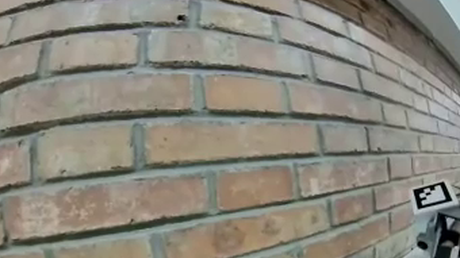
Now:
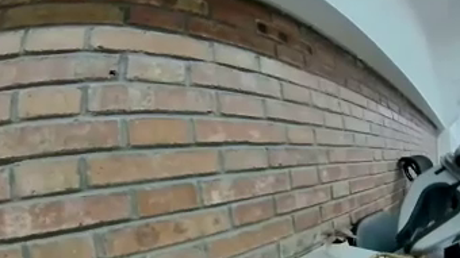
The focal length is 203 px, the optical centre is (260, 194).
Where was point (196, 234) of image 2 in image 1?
[290, 236]
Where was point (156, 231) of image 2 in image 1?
[240, 232]
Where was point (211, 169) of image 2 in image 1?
[310, 149]
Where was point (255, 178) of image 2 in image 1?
[355, 165]
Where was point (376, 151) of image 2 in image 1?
[455, 143]
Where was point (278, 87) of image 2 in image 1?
[369, 57]
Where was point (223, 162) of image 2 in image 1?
[322, 141]
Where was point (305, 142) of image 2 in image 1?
[399, 125]
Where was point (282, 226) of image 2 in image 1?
[379, 226]
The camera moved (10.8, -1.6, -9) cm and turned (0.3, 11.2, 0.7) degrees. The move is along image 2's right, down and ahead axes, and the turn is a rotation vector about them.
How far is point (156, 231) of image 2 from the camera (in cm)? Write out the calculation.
Match in image 1: (240, 232)
Lens distortion: too large to triangulate
Depth ≈ 32.7 cm
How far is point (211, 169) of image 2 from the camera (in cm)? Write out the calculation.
Match in image 1: (310, 149)
Lens distortion: small
Corrected for the turn = (310, 149) rotated by (-0.3, -11.2, -0.7) degrees = (269, 151)
Parallax in x = 269 - 211 = 58 px
Pixels from centre = 269 - 260 = 9 px
Depth = (focal length · move right - pixels from centre · move ahead) / parallax = (203 · 10.8 - 9 · (-9)) / 58 = (2192.4 - (-81)) / 58 = 2273.4 / 58 = 39.2 cm
